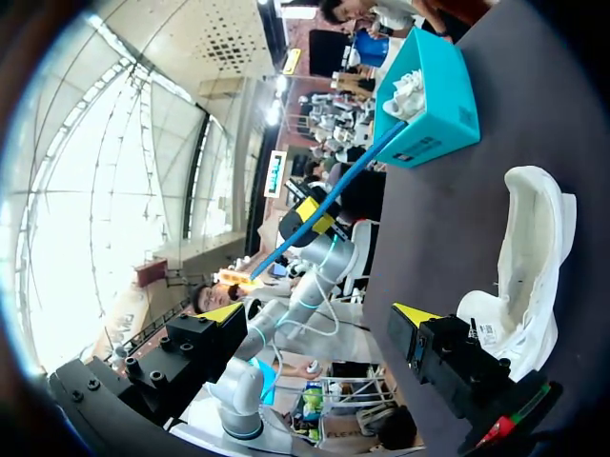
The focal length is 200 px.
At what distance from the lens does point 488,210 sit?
262mm

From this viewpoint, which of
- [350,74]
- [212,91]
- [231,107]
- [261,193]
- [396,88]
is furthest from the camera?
[261,193]

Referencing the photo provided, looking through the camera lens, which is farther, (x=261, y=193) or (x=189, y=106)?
(x=261, y=193)

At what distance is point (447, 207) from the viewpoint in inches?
15.67

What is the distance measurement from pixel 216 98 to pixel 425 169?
7.047m

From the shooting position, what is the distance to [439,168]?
0.433m

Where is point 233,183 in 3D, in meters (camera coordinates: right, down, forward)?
(-3.140, -1.882, 6.757)

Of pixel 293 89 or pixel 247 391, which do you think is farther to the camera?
pixel 293 89

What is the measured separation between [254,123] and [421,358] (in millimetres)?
7706

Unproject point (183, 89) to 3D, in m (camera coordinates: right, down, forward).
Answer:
(-3.809, -4.083, 3.564)

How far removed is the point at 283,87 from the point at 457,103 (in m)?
7.450

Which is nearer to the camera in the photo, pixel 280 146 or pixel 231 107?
pixel 231 107

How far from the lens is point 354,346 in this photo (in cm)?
88.6

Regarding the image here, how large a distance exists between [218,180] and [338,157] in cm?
526.8

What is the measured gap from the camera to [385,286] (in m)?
0.711

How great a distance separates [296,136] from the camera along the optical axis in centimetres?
672.7

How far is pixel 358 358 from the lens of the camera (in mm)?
877

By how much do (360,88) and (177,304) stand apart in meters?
7.957

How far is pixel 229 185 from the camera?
6708mm

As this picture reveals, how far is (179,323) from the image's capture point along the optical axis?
0.219ft

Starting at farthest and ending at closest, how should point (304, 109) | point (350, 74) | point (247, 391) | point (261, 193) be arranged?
point (261, 193)
point (304, 109)
point (350, 74)
point (247, 391)

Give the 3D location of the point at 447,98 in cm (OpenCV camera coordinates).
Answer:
(24.7, -26.0, 25.7)

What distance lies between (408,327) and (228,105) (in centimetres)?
733.4
